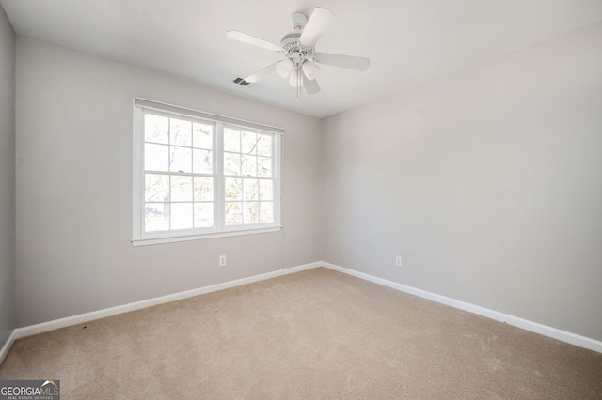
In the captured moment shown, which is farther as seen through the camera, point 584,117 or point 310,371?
point 584,117

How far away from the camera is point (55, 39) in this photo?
2.23 m

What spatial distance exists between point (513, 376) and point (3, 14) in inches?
177

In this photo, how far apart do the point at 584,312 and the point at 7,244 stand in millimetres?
4677

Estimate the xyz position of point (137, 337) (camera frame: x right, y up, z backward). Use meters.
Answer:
(-1.40, -1.18, -2.17)

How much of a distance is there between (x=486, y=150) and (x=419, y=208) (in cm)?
93

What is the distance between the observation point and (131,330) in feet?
7.50

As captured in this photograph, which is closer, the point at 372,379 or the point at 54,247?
the point at 372,379

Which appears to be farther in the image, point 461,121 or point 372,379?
point 461,121

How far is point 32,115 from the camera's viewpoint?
221 cm

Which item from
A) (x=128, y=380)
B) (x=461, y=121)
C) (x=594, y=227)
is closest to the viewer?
(x=128, y=380)

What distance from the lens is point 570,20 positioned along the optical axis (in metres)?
1.99

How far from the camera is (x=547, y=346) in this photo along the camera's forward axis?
2.05 m

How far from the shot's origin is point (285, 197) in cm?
398

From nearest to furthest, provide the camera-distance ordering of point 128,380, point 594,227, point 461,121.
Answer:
1. point 128,380
2. point 594,227
3. point 461,121

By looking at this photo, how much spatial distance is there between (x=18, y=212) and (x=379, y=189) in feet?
12.5

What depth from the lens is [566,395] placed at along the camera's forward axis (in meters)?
1.54

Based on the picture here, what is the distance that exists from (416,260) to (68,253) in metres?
3.70

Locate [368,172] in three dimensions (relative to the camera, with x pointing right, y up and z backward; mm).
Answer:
(987, 407, -3701)

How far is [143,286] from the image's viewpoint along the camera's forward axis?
108 inches

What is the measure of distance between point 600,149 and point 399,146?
1.74 meters

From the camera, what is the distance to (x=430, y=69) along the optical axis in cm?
272

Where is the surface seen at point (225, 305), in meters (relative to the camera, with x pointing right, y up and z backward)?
(-0.84, -1.18, -2.80)
